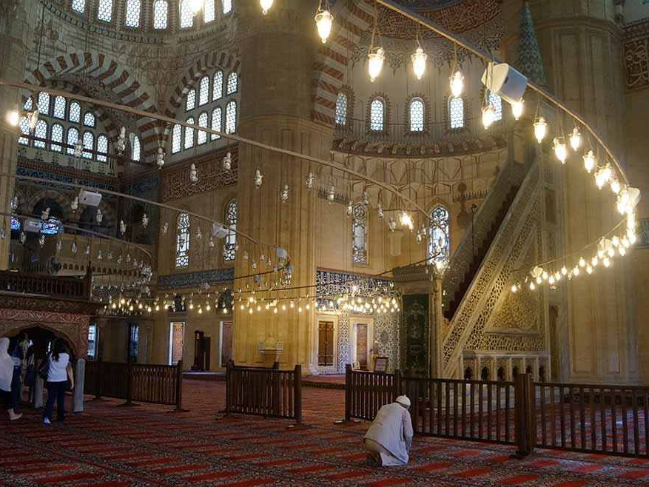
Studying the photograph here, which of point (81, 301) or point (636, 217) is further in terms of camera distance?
point (636, 217)

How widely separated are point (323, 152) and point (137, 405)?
7.47m

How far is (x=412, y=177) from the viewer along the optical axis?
1941 cm

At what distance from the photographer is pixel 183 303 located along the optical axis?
19.8m

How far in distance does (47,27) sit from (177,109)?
4.25 m

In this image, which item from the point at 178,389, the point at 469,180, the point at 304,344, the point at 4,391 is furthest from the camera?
the point at 469,180

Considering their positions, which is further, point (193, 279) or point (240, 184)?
point (193, 279)

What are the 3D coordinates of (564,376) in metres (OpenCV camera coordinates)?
(3.68, 2.04, 10.36)

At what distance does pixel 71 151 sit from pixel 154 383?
13891mm

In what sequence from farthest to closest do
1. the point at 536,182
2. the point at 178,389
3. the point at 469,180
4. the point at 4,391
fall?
the point at 469,180, the point at 536,182, the point at 178,389, the point at 4,391

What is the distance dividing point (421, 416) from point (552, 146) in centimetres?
573

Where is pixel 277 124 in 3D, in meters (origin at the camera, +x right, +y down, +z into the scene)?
(-0.99, -2.49, 14.13)

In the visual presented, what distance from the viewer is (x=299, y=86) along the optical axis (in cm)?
1438

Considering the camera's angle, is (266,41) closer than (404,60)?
Yes

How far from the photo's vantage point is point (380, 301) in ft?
60.3

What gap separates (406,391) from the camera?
6.46 m

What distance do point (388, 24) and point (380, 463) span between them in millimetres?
15698

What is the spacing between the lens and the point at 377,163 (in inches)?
760

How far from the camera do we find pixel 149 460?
191 inches

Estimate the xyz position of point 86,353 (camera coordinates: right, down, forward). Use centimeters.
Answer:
(-309, 143, 881)

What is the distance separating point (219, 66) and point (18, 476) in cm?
1727

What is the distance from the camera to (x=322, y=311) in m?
17.1

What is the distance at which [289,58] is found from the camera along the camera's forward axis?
47.1ft
